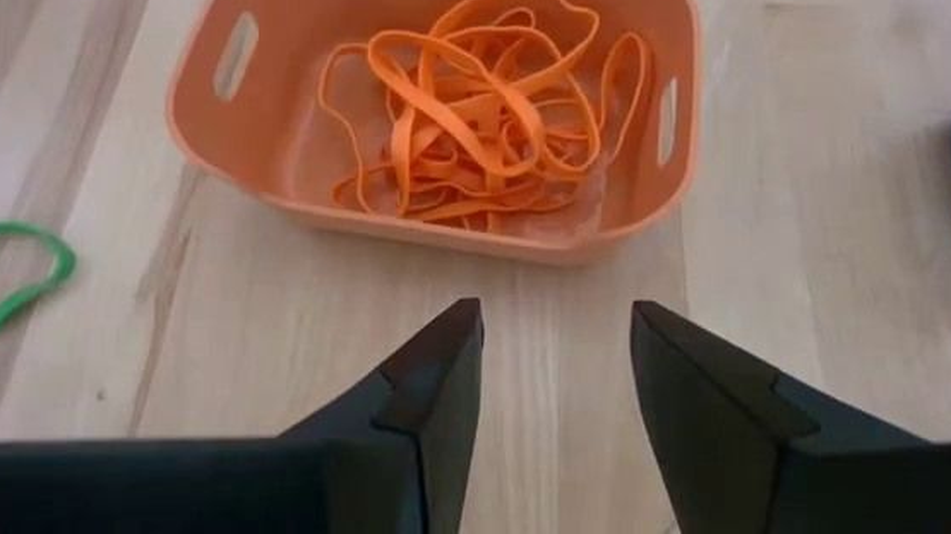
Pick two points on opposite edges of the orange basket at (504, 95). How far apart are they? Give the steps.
Actual size ≈ 15.4 cm
Endpoints: (189, 46), (695, 126)
Apparent size = √((695 − 189)² + (126 − 46)²) = 512 px
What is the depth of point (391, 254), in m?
0.207
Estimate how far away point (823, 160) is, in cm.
22.8
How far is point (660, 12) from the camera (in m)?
0.191
